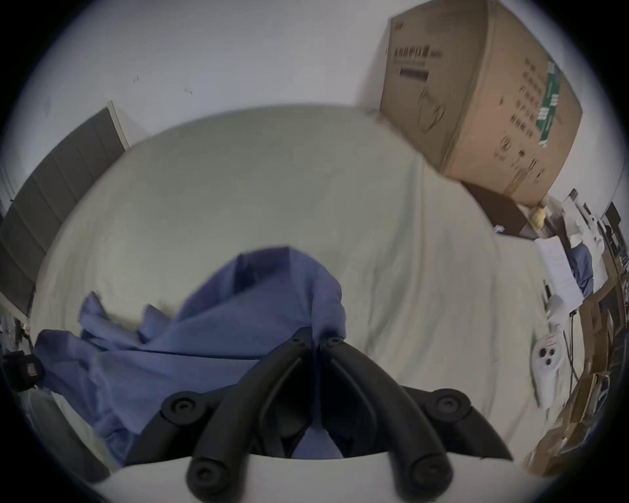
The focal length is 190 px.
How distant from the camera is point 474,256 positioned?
0.204 metres

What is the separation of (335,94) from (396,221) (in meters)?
0.796

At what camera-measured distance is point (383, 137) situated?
423mm

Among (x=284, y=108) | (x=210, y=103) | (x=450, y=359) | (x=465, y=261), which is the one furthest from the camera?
(x=210, y=103)

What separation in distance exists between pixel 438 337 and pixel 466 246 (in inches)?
5.95

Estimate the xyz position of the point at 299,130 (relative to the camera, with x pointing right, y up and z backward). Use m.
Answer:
(-0.039, 0.314, -0.416)

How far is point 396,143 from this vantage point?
0.404m

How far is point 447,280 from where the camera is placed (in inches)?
7.19

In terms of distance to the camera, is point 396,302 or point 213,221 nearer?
point 396,302

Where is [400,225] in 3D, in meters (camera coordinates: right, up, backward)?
(0.113, 0.034, -0.227)

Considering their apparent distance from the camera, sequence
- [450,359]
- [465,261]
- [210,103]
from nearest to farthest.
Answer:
1. [450,359]
2. [465,261]
3. [210,103]

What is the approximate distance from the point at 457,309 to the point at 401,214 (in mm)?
145

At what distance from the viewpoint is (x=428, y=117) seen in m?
0.341

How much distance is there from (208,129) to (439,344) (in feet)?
2.582

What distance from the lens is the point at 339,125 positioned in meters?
0.457

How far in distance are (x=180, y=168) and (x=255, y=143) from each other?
180 mm

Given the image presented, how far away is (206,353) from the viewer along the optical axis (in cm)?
13.1

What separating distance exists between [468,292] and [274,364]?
0.229m

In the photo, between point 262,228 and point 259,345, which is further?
point 262,228

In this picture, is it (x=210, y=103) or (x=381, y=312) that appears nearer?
(x=381, y=312)

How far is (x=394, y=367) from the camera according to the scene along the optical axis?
0.441ft

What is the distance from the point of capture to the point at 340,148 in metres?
0.351

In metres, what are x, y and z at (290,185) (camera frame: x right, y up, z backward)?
(-0.036, 0.099, -0.268)
